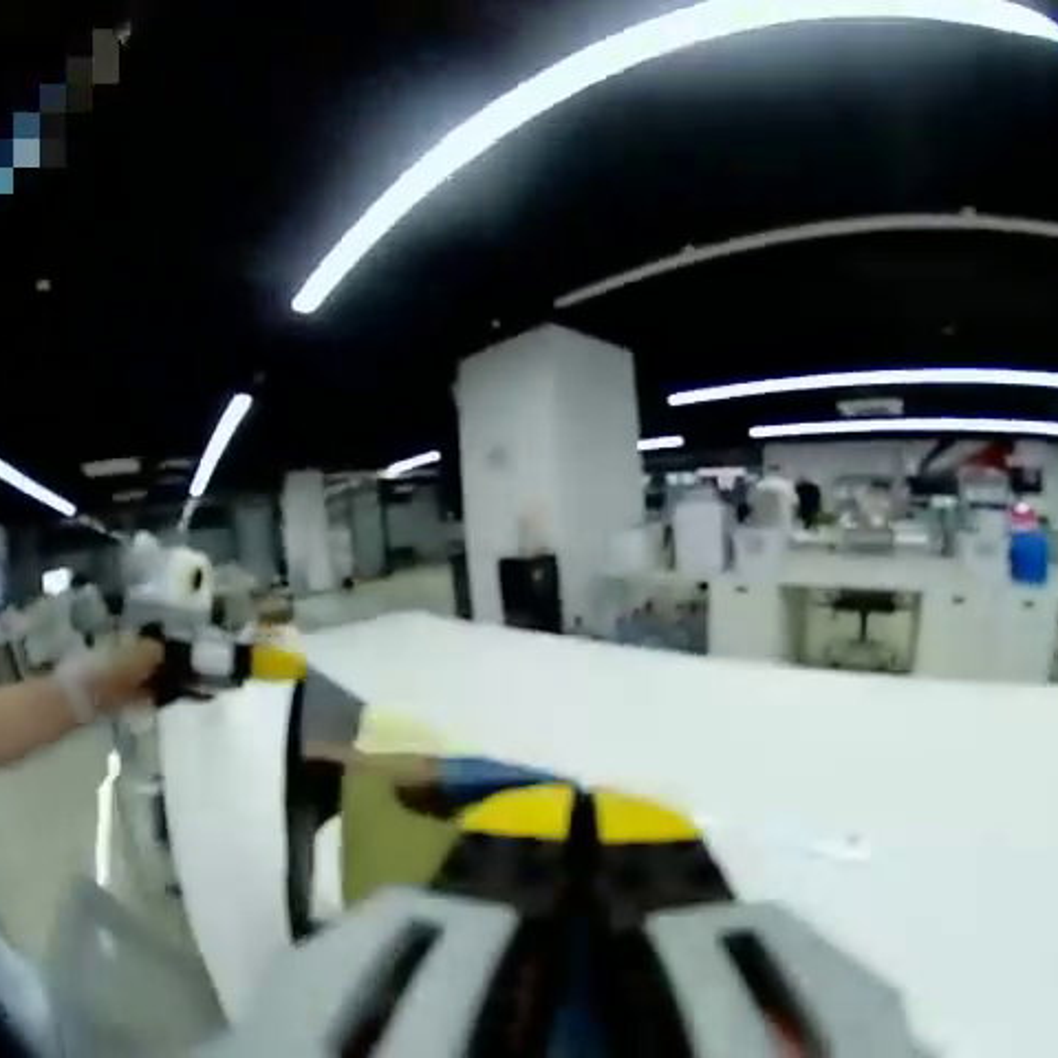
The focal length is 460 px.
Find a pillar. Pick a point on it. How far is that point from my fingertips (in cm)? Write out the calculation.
Where the fingertips would meet: at (612, 759), depth ≈ 12.8 cm
Pillar: at (549, 428), depth ≈ 287.7 cm
Ahead = object depth − fingertip depth = 287.7 − 12.8 = 274.9 cm
Right of the fingertips ≈ -16.7 cm
Down from the fingertips ≈ -97.4 cm
Distance = √(ahead² + right² + down²) = √(274.9² + (-16.7)² + (-97.4)²) = 292.1 cm
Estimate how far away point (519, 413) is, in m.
3.02
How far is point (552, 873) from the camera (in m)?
0.07
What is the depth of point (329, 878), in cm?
40.4
